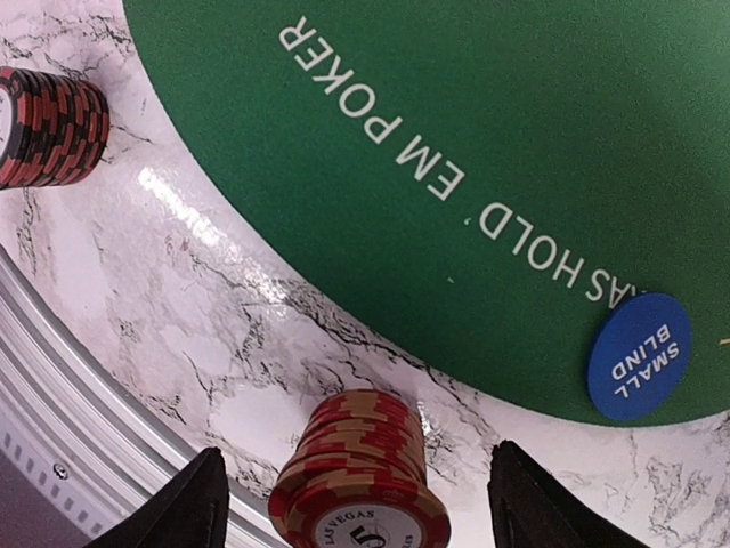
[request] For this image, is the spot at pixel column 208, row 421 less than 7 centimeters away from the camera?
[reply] no
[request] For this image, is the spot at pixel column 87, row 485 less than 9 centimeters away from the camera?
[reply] no
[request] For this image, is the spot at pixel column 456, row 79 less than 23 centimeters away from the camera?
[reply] yes
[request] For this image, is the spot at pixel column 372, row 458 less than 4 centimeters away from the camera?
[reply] no
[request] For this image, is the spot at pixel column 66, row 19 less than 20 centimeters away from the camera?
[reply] yes
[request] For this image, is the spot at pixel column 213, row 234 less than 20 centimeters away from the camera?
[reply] yes
